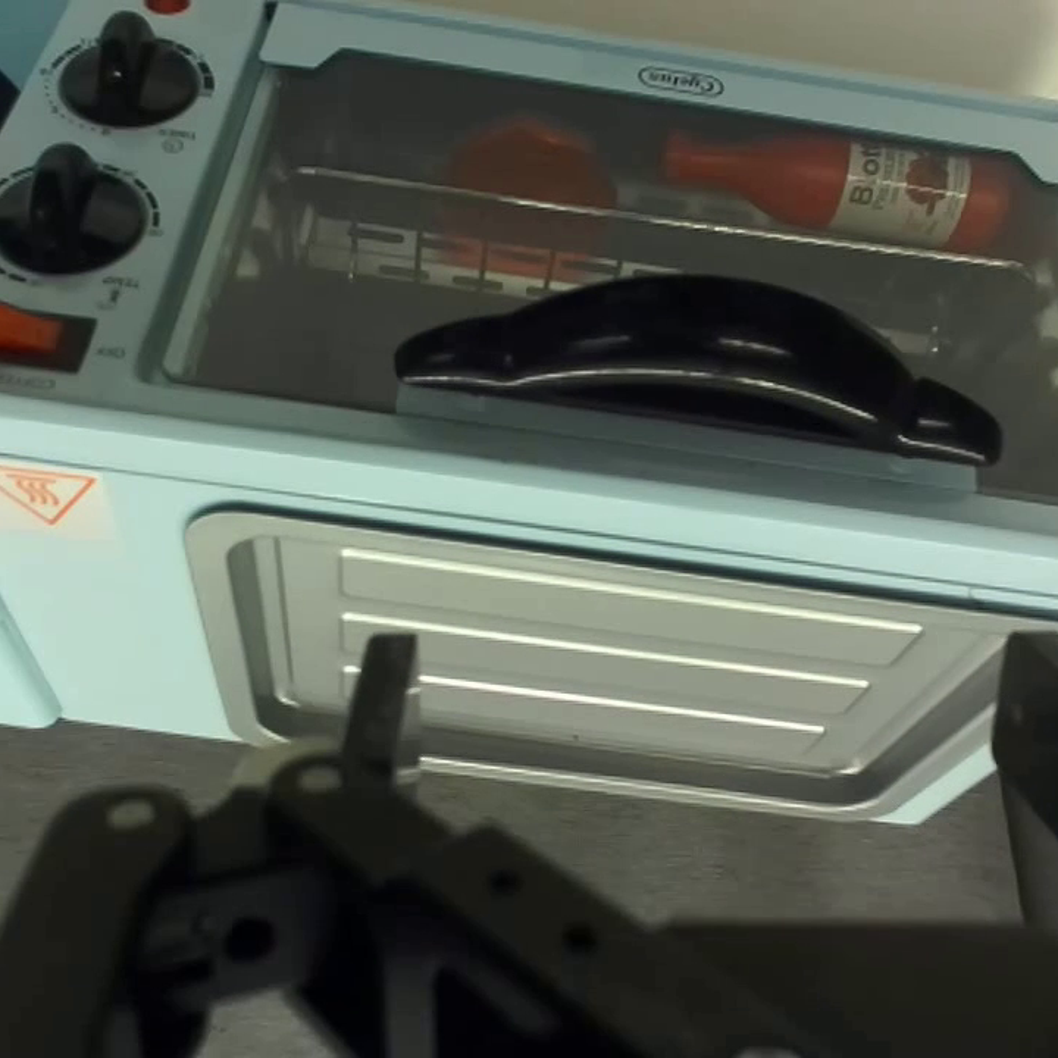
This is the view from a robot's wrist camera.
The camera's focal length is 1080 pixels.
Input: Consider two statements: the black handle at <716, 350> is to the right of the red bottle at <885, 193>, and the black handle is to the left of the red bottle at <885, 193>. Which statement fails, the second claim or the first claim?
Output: the first claim
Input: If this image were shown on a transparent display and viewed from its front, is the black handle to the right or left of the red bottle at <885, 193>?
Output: left
